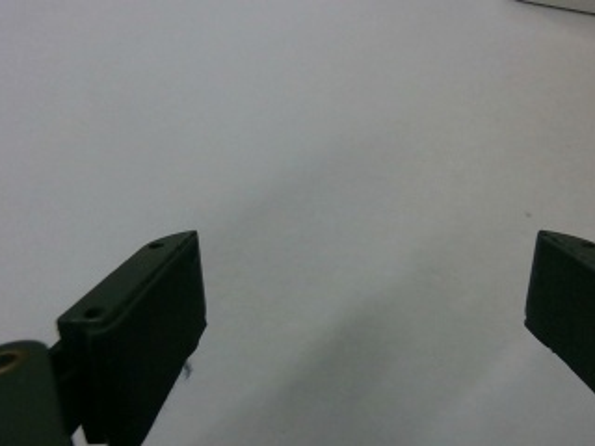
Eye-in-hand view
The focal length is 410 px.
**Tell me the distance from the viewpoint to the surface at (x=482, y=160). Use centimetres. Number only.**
17.6

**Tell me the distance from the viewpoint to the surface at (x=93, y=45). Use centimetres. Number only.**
26.6

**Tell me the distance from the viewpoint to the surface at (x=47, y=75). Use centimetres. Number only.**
25.9

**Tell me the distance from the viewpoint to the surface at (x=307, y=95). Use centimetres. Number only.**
21.4

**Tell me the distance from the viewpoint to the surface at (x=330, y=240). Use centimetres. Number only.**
17.0

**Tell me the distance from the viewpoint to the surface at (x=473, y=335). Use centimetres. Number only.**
14.1

